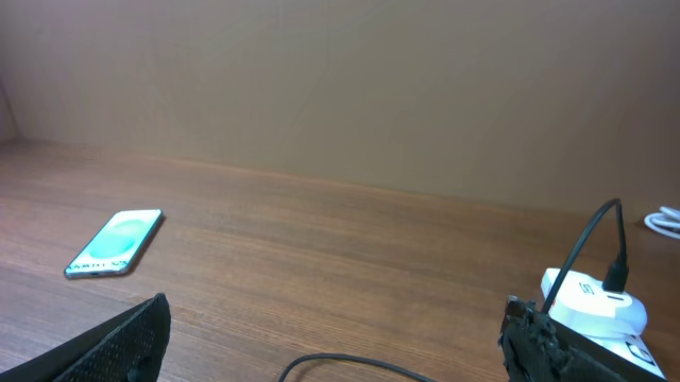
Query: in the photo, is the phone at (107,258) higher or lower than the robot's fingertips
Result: higher
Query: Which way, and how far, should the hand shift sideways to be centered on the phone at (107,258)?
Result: 27.5 cm to the left
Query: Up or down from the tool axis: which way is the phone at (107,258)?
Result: down
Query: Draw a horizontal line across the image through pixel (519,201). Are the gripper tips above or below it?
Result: below
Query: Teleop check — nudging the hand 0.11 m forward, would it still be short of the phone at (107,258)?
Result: yes
